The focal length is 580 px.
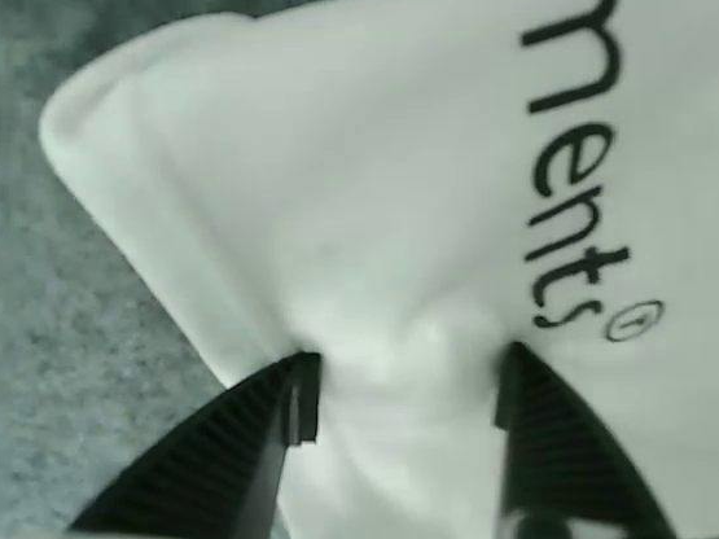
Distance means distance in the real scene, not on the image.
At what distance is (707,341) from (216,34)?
0.110 meters

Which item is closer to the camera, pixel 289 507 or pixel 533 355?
pixel 533 355

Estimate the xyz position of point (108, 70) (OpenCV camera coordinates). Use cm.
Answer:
(-3.7, -2.9, 8.4)

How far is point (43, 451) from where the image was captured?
12.3 cm

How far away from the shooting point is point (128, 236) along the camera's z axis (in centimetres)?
9.7

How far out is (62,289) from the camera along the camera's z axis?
102mm

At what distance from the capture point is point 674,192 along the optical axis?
4.27 inches

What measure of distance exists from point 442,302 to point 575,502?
0.137 feet

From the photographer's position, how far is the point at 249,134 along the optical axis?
9.0cm

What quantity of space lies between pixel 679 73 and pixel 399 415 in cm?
8.0

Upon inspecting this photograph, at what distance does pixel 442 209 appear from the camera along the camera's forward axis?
103 millimetres

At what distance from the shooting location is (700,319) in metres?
0.118

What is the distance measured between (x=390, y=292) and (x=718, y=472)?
0.287 ft

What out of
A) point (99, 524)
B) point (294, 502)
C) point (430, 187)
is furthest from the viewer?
point (294, 502)

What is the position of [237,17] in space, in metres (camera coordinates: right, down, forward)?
(-0.017, -0.036, 0.083)

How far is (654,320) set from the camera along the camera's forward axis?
118 mm

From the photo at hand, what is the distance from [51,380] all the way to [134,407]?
17 millimetres

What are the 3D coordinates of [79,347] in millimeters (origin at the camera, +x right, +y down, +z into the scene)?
(-53, 15, 109)

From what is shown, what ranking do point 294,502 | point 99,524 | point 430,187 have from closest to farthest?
point 99,524, point 430,187, point 294,502

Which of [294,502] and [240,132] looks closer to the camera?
[240,132]

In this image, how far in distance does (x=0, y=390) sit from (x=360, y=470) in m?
0.076

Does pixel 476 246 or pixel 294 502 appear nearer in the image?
pixel 476 246

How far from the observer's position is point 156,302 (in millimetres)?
105
